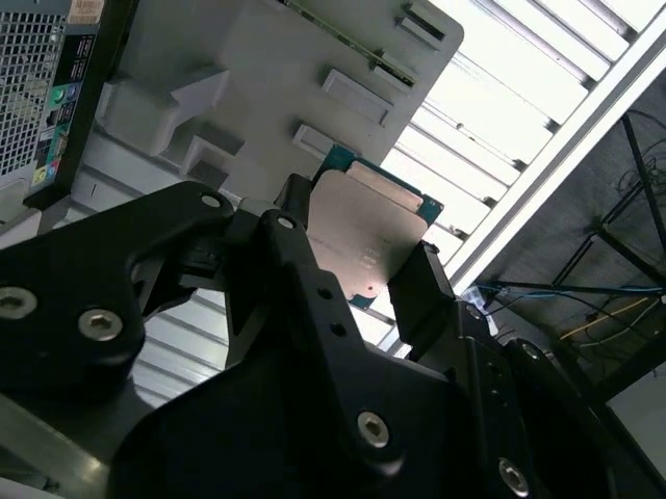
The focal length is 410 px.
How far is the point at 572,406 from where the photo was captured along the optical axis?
0.311 feet

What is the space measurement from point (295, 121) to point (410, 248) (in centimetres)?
22.3

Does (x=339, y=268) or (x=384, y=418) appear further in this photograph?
(x=339, y=268)

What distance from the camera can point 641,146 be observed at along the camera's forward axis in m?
1.170

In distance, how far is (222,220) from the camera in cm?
10.2

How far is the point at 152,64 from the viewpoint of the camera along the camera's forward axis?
0.316 m

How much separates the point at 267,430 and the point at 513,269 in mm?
1443

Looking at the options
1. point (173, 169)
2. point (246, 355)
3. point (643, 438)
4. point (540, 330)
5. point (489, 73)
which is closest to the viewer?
point (246, 355)

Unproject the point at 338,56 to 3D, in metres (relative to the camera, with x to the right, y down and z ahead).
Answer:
(0.006, -0.145, 0.311)

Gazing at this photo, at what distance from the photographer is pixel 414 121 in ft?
1.117

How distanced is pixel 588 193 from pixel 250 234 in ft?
4.605

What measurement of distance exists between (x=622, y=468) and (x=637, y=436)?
1.401 meters

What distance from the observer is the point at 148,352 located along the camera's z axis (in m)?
0.464

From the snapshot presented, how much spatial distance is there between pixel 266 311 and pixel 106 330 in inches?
1.37

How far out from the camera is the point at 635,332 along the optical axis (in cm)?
149.1

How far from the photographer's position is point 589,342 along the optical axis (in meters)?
1.513

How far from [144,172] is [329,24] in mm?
201

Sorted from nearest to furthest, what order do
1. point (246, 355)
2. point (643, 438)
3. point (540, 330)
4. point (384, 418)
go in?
point (384, 418) < point (246, 355) < point (643, 438) < point (540, 330)

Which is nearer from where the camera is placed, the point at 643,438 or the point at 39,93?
the point at 39,93

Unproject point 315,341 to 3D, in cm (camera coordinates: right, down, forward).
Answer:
(-0.3, 1.6, 7.2)

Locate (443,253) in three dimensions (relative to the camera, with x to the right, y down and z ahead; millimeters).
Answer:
(109, 6, 399)

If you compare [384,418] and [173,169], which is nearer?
[384,418]

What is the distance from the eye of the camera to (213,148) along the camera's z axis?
30.7cm
